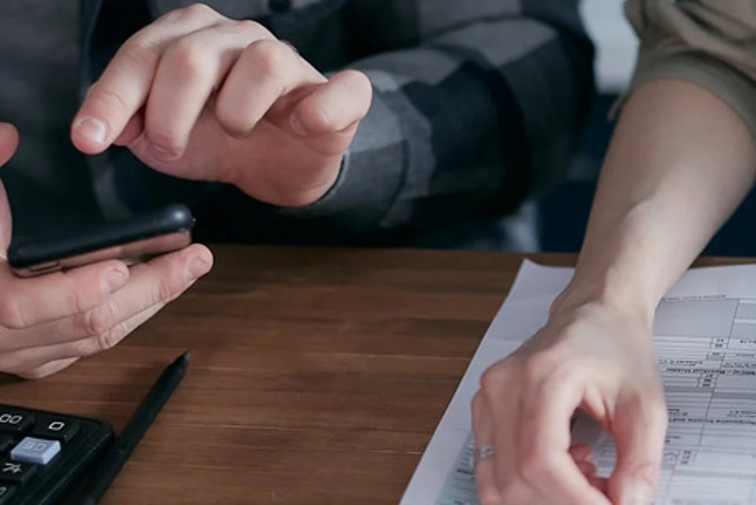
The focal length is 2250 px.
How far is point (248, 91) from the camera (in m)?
0.872
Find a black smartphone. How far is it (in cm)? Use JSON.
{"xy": [105, 242], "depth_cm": 85.0}
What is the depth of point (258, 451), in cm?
84.9
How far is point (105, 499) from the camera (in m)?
0.824
